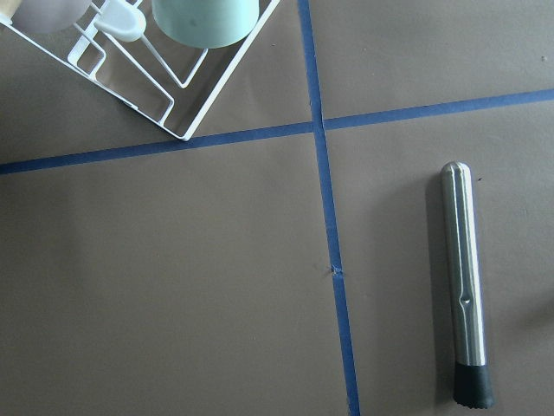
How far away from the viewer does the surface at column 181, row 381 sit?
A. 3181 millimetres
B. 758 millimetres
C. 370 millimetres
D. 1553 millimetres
C.
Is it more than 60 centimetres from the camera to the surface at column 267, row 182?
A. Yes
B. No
B.
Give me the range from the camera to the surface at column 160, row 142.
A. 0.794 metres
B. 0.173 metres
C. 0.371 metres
C.
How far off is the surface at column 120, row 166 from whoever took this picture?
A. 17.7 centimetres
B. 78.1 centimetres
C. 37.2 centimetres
C.
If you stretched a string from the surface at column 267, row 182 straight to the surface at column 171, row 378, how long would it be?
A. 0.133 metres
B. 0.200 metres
B.
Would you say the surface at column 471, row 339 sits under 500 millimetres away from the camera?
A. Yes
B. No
A.
